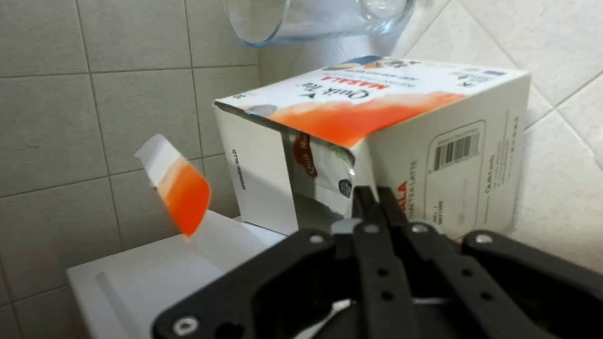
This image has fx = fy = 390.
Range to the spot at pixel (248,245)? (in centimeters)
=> 35.4 cm
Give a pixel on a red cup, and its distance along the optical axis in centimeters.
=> I can't see the red cup here.
